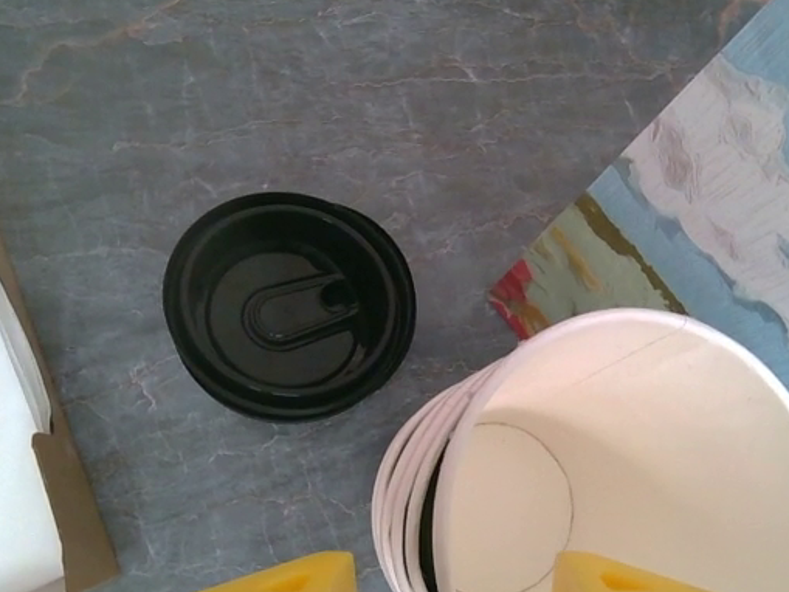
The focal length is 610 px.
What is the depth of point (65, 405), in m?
0.27
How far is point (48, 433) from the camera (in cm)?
23.8
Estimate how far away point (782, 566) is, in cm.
13.8
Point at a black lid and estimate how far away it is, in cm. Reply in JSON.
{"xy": [289, 290], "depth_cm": 24.7}
